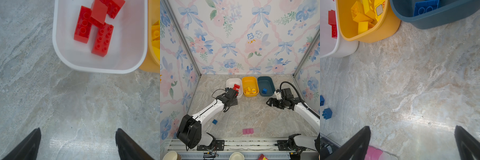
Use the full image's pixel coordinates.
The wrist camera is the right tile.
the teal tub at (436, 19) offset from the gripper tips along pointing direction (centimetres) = 11
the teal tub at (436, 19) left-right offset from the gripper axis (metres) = 0.04 to the right
